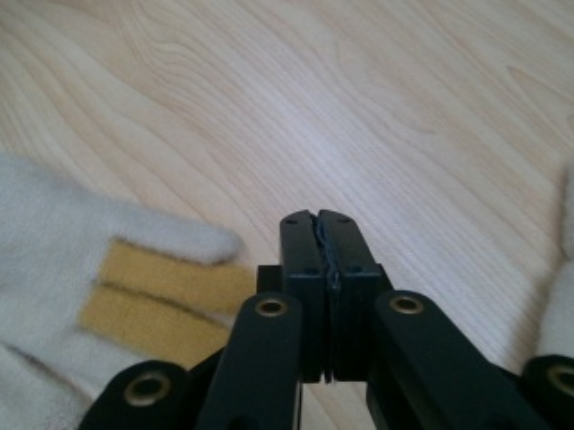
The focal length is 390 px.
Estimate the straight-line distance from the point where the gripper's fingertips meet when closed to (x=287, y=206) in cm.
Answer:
6.8

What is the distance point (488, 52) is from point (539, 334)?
5.81 inches

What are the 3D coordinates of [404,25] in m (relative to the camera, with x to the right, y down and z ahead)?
(0.067, -0.107, 0.221)

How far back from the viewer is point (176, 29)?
223mm

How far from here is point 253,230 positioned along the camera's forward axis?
175 mm

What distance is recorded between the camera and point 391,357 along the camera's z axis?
0.063 metres

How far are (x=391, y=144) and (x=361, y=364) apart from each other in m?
0.135

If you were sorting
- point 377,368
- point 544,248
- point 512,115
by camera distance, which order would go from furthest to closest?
point 512,115 > point 544,248 > point 377,368

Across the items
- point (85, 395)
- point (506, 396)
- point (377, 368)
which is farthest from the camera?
point (85, 395)

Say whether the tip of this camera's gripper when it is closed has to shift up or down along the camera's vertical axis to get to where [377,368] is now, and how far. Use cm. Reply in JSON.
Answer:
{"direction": "down", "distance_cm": 2.1}

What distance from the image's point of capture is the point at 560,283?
159 mm

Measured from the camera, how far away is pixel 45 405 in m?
0.144

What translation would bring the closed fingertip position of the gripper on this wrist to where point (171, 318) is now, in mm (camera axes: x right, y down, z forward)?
(-52, 32, 39)

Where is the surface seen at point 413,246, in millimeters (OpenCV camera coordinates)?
(55, 14, 172)

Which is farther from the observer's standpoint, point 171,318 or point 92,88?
point 92,88

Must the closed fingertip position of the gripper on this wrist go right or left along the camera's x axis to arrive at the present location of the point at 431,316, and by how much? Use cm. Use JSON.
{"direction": "right", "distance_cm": 1.8}

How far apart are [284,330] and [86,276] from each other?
12.2 cm

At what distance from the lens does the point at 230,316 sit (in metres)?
0.152

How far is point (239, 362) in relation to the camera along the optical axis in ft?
0.190

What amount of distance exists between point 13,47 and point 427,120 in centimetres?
23.6

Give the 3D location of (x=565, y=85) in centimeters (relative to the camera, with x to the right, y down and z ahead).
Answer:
(14.5, -6.8, 20.3)

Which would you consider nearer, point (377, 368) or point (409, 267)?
point (377, 368)

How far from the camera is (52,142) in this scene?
7.68 inches

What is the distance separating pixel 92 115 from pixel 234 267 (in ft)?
0.378

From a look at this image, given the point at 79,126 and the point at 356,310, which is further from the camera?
the point at 79,126

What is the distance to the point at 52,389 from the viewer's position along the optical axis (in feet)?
0.477

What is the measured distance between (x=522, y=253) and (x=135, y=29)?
23.4 centimetres
